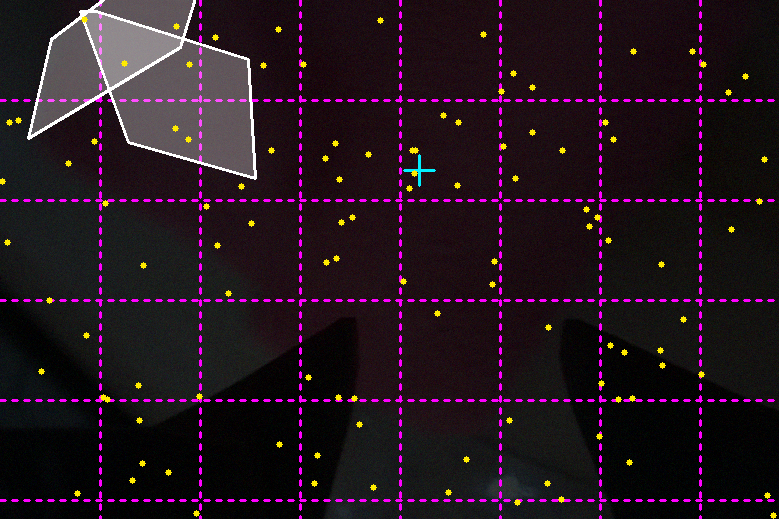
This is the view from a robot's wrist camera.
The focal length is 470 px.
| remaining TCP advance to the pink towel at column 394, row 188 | 1.8 inches |
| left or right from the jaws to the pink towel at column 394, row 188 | Left |
